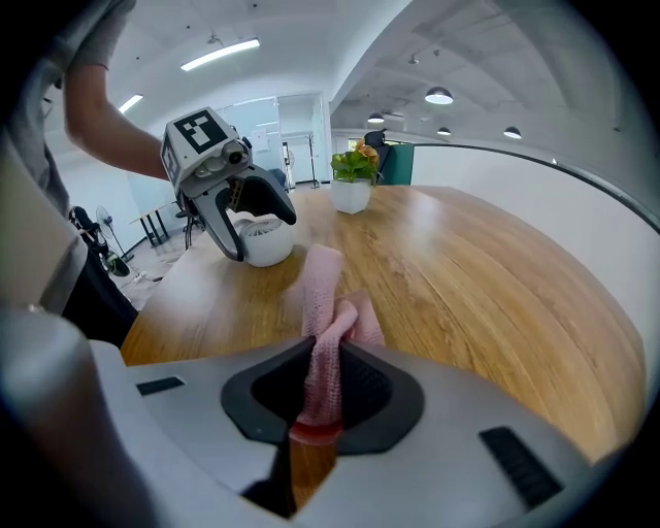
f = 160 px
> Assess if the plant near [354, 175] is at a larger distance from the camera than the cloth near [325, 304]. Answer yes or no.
Yes
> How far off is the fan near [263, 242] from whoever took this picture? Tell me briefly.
175 mm from the camera.
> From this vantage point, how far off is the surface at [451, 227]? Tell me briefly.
271 mm from the camera.
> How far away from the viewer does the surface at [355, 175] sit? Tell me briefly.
Close to 275 mm.
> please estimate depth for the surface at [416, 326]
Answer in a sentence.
I'd estimate 118 mm.
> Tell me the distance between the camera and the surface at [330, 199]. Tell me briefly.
440 mm from the camera.
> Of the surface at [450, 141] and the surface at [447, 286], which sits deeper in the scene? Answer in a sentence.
The more distant is the surface at [450, 141].
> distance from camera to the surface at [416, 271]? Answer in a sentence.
It's roughly 173 mm from the lens.
